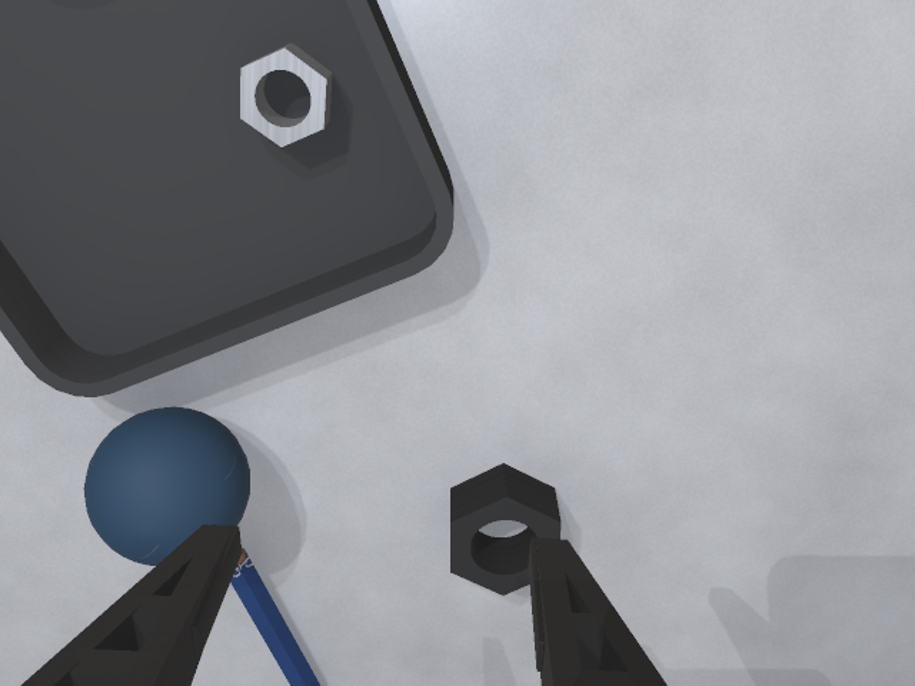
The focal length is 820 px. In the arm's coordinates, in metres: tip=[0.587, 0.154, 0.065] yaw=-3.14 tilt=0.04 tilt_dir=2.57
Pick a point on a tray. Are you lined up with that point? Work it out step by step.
Tray: pixel (190, 190)
Where the gripper would land: (418, 250)
Offset right in the image ≈ -0.057 m
Offset up in the image ≈ 0.015 m
Image right, in the arm's axes = (cos(yaw), sin(yaw)) = (cos(-3.14), sin(-3.14)) = (-1.000, -0.002)
Image up, in the arm's axes = (-sin(yaw), cos(yaw)) = (0.002, -1.000)
Move = offset right × image right + offset up × image up = -0.057 × (-1.000, -0.002) + 0.015 × (0.002, -1.000) = (0.057, -0.015) m
Target = tip + move = (0.587, 0.154) + (0.057, -0.015) = (0.644, 0.139) m
Length of the move = √(0.057² + (-0.015)²) = 0.059 m
Lined up (within 0.02 m)? 0.059 ≥ 0.02, so no
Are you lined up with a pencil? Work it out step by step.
Pencil: pixel (270, 623)
Where the gripper would land: (418, 250)
Offset right in the image ≈ -0.046 m
Offset up in the image ≈ -0.126 m
Image right, in the arm's axes = (cos(yaw), sin(yaw)) = (cos(-3.14), sin(-3.14)) = (-1.000, -0.002)
Image up, in the arm's axes = (-sin(yaw), cos(yaw)) = (0.002, -1.000)
Move = offset right × image right + offset up × image up = -0.046 × (-1.000, -0.002) + (-0.126) × (0.002, -1.000) = (0.046, 0.126) m
Target = tip + move = (0.587, 0.154) + (0.046, 0.126) = (0.633, 0.280) m
Length of the move = √(0.046² + 0.126²) = 0.134 m
Lined up (within 0.02 m)? 0.134 ≥ 0.02, so no
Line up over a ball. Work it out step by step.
Ball: pixel (165, 482)
Where the gripper would land: (418, 250)
Offset right in the image ≈ -0.061 m
Offset up in the image ≈ -0.050 m
Image right, in the arm's axes = (cos(yaw), sin(yaw)) = (cos(-3.14), sin(-3.14)) = (-1.000, -0.002)
Image up, in the arm's axes = (-sin(yaw), cos(yaw)) = (0.002, -1.000)
Move = offset right × image right + offset up × image up = -0.061 × (-1.000, -0.002) + (-0.050) × (0.002, -1.000) = (0.061, 0.050) m
Target = tip + move = (0.587, 0.154) + (0.061, 0.050) = (0.648, 0.204) m
Length of the move = √(0.061² + 0.050²) = 0.079 m
Already lined up (within 0.02 m)? 0.079 ≥ 0.02, so no
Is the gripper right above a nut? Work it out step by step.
Nut: pixel (260, 106)
Where the gripper would land: (418, 250)
Offset right in the image ≈ -0.036 m
Offset up in the image ≈ 0.038 m
Image right, in the arm's axes = (cos(yaw), sin(yaw)) = (cos(-3.14), sin(-3.14)) = (-1.000, -0.002)
Image up, in the arm's axes = (-sin(yaw), cos(yaw)) = (0.002, -1.000)
Move = offset right × image right + offset up × image up = -0.036 × (-1.000, -0.002) + 0.038 × (0.002, -1.000) = (0.036, -0.038) m
Target = tip + move = (0.587, 0.154) + (0.036, -0.038) = (0.623, 0.116) m
Length of the move = √(0.036² + (-0.038)²) = 0.052 m
Lined up (within 0.02 m)? 0.052 ≥ 0.02, so no
